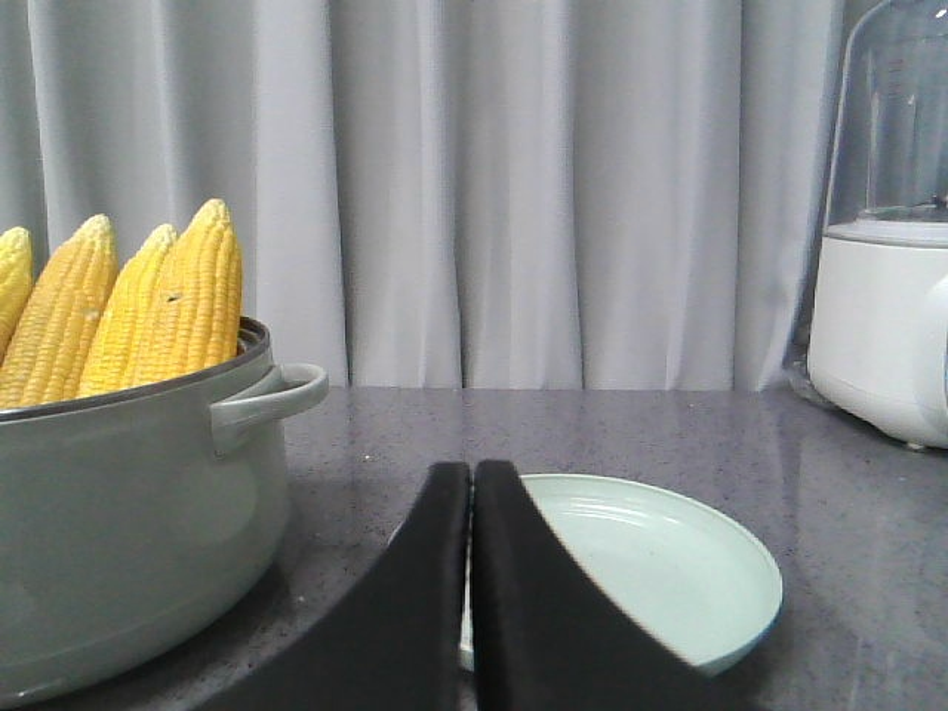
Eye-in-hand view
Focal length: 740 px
If someone wants the gripper to back off from the corn, which way, left or right, should they move it in the camera's view?
right
If I poke the corn on its right side, will it slide toward the centre of the photo?
no
